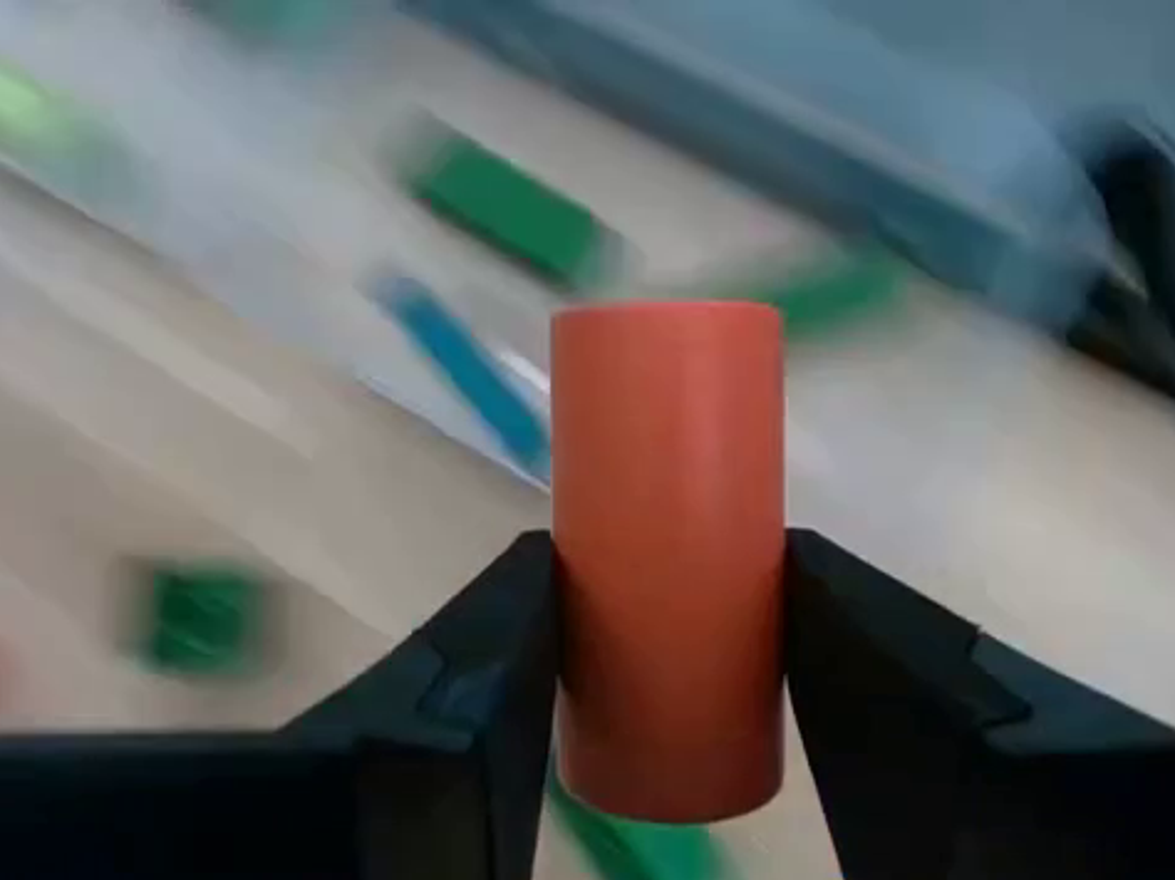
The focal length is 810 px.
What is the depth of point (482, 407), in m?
0.266
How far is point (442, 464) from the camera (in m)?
0.264
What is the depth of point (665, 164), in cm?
27.8
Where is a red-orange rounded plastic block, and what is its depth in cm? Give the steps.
Position in the image: (663, 558)
Edges: (668, 303), (668, 821)
Size in pixels = 821 − 303 = 518 px
Actual size ≈ 5.9 cm
Depth = focal length × actual size / size in pixels = 810 × 5.9 / 518 = 9.2 cm
